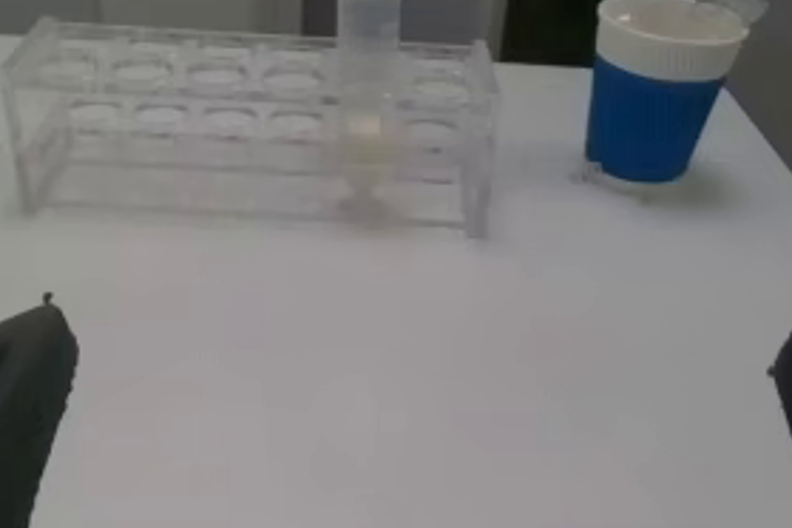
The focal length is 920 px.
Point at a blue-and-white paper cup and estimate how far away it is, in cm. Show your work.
Pixel: (668, 38)
Edge pixels: (594, 82), (715, 93)
Span in the image = sqrt((715 - 594)^2 + (93 - 82)^2) = 121 px
Real span: about 6.3 cm
Depth = focal length * real span / span in the image = 920 * 6.3 / 121 = 47.9 cm
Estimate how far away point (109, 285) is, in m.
0.42
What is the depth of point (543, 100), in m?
0.61
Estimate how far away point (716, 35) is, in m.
0.48
